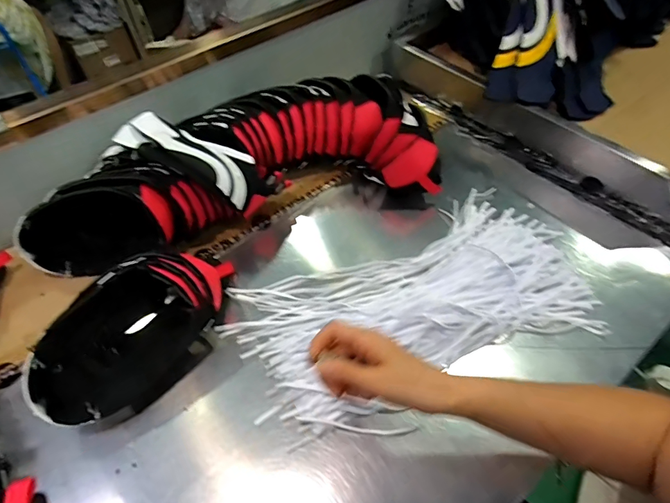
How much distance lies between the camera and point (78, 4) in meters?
2.04

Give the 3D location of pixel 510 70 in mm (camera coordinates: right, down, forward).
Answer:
(308, -319, 728)

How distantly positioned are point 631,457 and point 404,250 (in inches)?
17.45

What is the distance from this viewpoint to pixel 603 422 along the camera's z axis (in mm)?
335

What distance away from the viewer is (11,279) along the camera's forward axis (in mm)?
600

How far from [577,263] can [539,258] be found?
0.190 ft

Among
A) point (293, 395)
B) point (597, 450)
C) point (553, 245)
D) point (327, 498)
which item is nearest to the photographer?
point (597, 450)

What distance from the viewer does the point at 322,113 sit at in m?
0.68

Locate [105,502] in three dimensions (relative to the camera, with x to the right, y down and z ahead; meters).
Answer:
(-0.249, 0.273, 0.425)

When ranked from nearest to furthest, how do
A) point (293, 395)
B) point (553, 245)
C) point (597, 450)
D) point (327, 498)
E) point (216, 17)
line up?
point (597, 450)
point (327, 498)
point (293, 395)
point (553, 245)
point (216, 17)

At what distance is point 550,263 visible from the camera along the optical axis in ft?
1.92

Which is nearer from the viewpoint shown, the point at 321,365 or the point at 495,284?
the point at 321,365

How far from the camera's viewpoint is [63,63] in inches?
83.58

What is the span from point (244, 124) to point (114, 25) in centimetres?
210.4

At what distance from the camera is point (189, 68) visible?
772 mm

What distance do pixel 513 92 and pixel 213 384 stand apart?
0.68 meters

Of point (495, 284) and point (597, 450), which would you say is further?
point (495, 284)

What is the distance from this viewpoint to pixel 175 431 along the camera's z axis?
47.1cm

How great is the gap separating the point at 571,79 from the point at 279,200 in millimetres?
570

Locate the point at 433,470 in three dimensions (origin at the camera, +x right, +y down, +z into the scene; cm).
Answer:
(10.8, 23.9, 43.4)

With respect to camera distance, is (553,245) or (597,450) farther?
(553,245)

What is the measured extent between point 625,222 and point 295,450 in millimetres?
608

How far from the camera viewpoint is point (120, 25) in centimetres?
218.5
